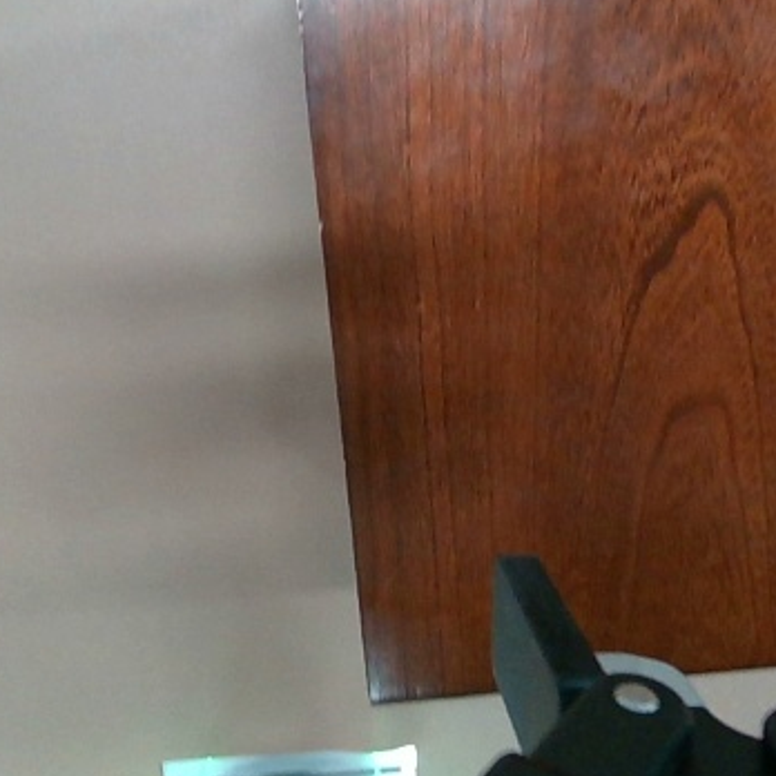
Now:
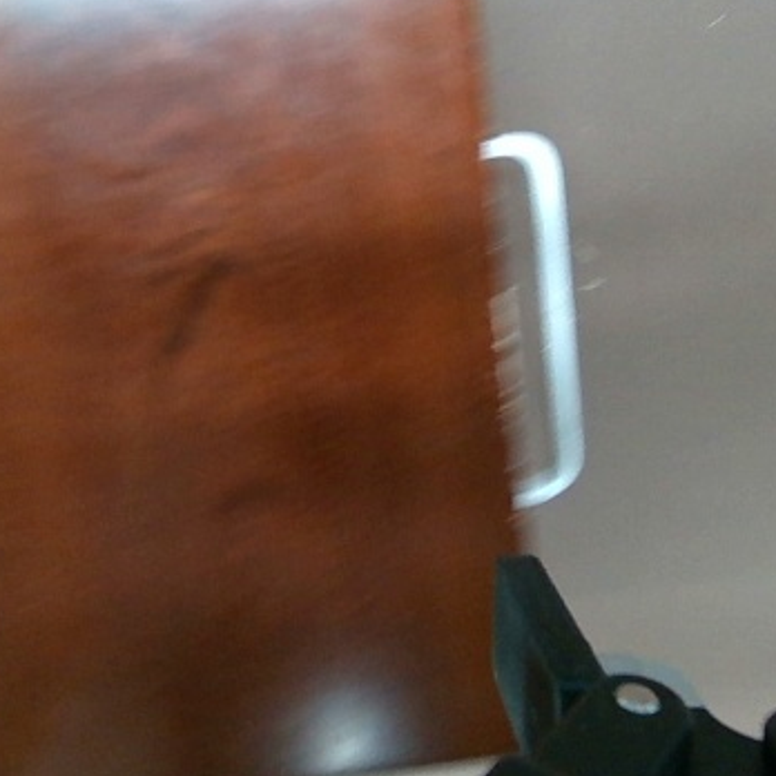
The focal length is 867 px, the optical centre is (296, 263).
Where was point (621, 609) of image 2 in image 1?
out of view
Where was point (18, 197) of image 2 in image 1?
[537, 124]
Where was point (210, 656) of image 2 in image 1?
[635, 552]
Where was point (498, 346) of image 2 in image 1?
out of view
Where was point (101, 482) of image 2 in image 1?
[566, 388]
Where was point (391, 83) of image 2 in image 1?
out of view
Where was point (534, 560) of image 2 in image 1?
on the gripper
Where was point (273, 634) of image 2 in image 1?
[694, 533]
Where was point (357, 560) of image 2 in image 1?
out of view
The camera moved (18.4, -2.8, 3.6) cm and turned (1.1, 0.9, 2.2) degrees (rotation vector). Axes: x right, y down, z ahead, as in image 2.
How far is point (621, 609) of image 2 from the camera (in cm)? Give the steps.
Match in image 1: out of view, so can't triangulate
Estimated depth ≈ 57.5 cm
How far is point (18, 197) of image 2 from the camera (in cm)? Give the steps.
Match in image 1: (537, 124)
Lens distortion: small
Corrected for the turn = (537, 124) rotated by (-1.1, -0.9, -2.2) degrees = (517, 133)
Disparity in x = 517 - 18 = 499 px
Pixels from centre = 517 - 296 = 221 px
Depth = (focal length × move right - pixels from centre × move ahead) / disparity = (867 × 18.4 - 221 × 3.6) / 499 = (15952.8 - 795.6) / 499 = 15157.2 / 499 = 30.4 cm
